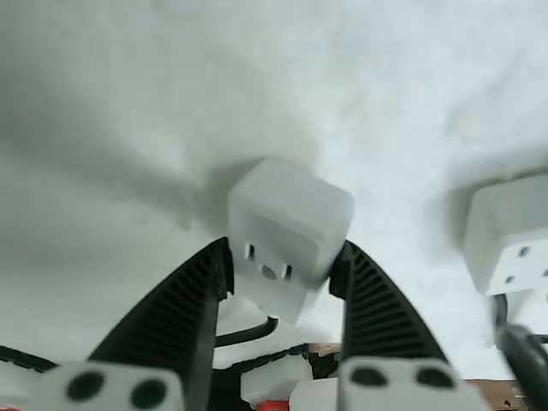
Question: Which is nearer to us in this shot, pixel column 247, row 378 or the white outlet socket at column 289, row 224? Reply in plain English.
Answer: The white outlet socket at column 289, row 224.

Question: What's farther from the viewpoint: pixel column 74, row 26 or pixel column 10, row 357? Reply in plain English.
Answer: Pixel column 10, row 357 is further.

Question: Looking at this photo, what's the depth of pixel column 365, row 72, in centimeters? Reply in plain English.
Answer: The camera is 9.6 centimetres from pixel column 365, row 72.

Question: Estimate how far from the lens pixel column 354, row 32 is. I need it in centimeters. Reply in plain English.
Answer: Roughly 8.8 centimetres.

